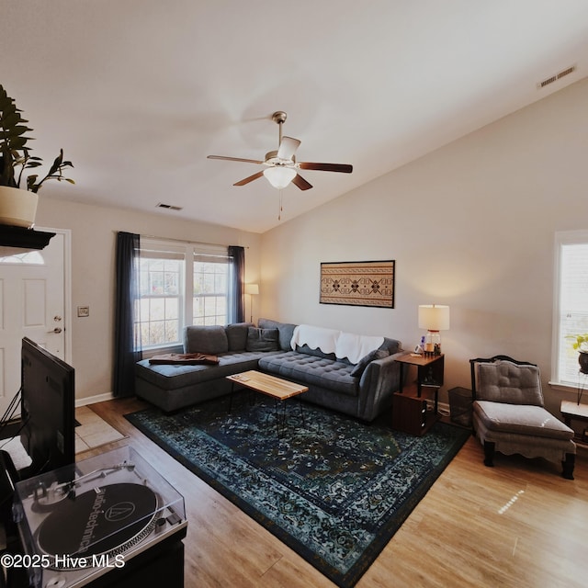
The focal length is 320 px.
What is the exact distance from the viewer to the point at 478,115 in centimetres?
344

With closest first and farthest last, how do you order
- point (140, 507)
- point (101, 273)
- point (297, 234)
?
point (140, 507)
point (101, 273)
point (297, 234)

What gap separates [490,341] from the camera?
365 cm

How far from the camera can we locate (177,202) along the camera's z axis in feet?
14.2

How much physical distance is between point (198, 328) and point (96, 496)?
3.95 meters

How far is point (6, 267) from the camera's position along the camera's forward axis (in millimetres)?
3453

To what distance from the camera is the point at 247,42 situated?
2.14 meters

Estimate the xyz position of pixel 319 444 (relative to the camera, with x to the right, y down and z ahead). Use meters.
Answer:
(0.24, 1.42, 3.07)

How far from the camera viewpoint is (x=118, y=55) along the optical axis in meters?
2.05

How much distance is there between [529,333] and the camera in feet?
11.2

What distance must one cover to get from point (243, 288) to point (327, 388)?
260 centimetres

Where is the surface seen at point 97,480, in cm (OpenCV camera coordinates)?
(-61, 58, 101)

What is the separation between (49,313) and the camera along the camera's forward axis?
12.2ft

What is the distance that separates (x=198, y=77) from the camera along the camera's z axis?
2344 millimetres

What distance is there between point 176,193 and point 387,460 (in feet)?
12.3

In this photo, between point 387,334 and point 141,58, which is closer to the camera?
point 141,58

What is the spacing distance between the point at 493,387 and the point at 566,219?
5.92 feet

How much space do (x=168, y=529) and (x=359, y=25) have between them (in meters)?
2.83

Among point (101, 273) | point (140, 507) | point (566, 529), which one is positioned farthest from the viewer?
point (101, 273)

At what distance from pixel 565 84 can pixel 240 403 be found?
4.84 m

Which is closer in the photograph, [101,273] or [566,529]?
[566,529]

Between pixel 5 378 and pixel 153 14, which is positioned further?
pixel 5 378

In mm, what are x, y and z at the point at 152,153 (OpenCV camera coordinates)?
(-1384, -1367, 3166)
